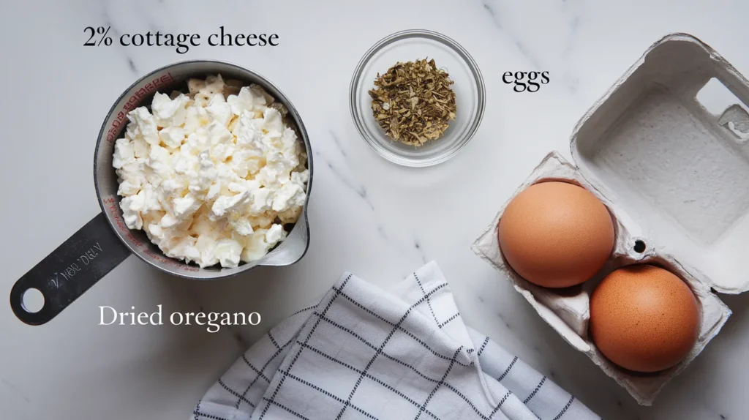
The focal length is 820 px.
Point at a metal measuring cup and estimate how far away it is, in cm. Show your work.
Location: (110, 222)
Opposite edges: (20, 318), (273, 85)
Size in the image = √((273 - 20)² + (318 - 85)²) = 344 px
Real size ≈ 12.8 cm
Depth = focal length · real size / size in the image = 820 · 12.8 / 344 = 30.5 cm
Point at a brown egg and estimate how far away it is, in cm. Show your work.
Location: (556, 233)
Opposite edges: (497, 230), (613, 238)
Size in the image = √((613 - 497)² + (238 - 230)²) = 116 px
Real size ≈ 4.4 cm
Depth = focal length · real size / size in the image = 820 · 4.4 / 116 = 31.1 cm
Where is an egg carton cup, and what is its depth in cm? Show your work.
Location: (578, 298)
Opposite edges: (504, 203), (690, 361)
Size in the image = √((690 - 504)² + (361 - 203)²) = 244 px
Real size ≈ 9.7 cm
Depth = focal length · real size / size in the image = 820 · 9.7 / 244 = 32.6 cm
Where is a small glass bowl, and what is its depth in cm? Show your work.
Location: (443, 61)
Opposite edges: (380, 40), (458, 150)
Size in the image = √((458 - 380)² + (150 - 40)²) = 135 px
Real size ≈ 6.0 cm
Depth = focal length · real size / size in the image = 820 · 6.0 / 135 = 36.4 cm
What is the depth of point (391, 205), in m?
0.363
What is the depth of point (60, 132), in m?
0.367
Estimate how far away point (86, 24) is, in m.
0.365
